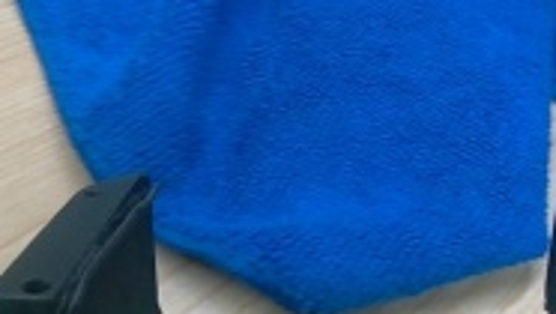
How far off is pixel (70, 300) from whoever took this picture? approx. 6.4cm
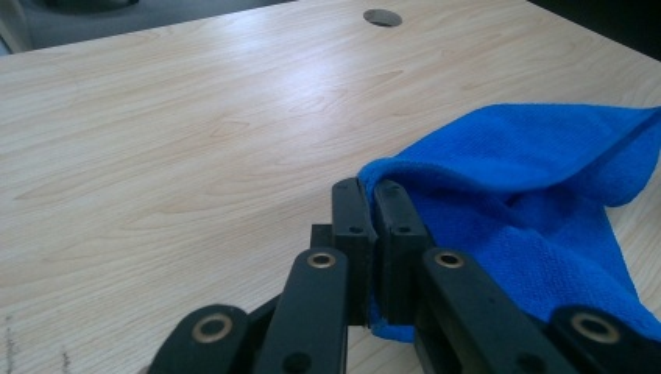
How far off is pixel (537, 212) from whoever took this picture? approx. 22.3cm
